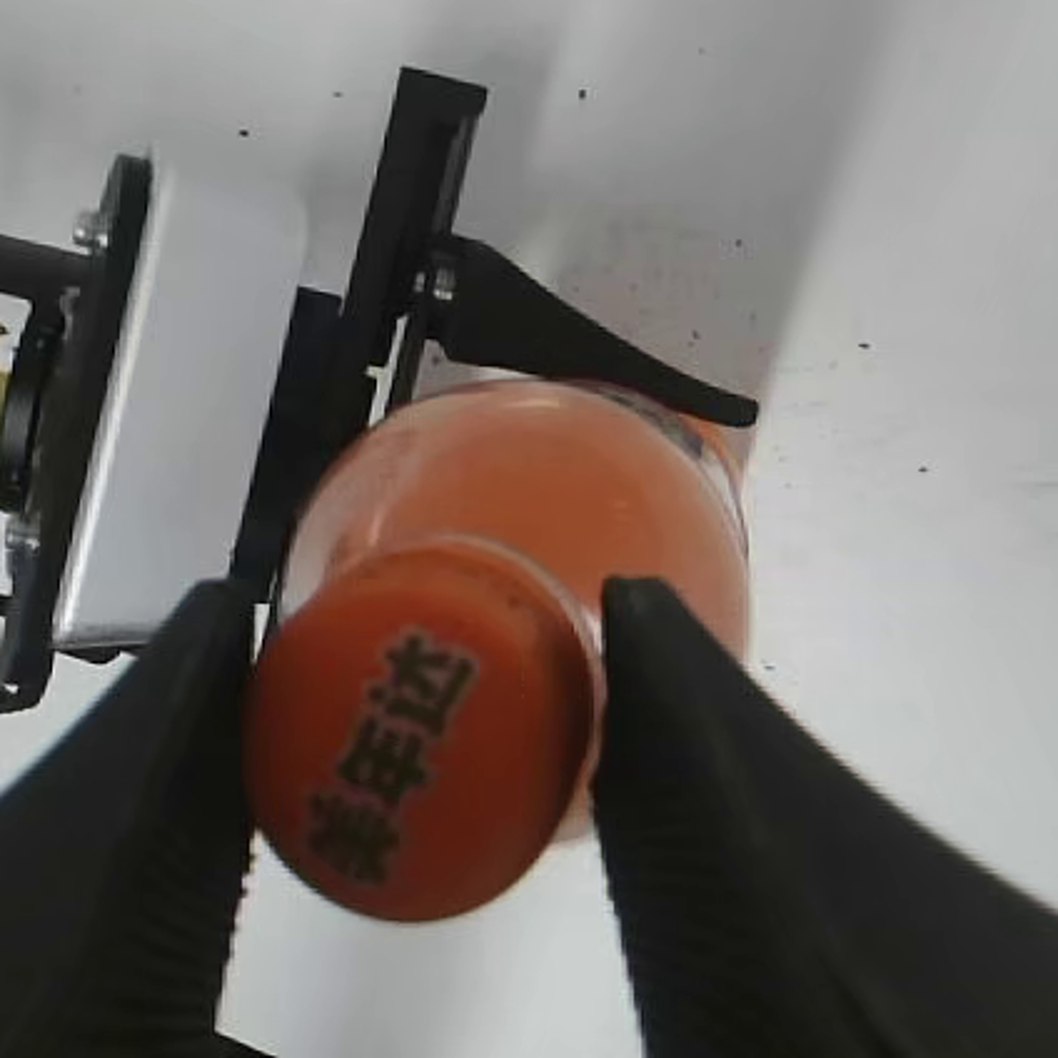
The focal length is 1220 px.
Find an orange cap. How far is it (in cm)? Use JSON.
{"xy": [420, 719], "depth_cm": 9.8}
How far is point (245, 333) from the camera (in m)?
0.17
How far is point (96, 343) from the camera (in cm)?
16.6
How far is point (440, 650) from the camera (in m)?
0.10
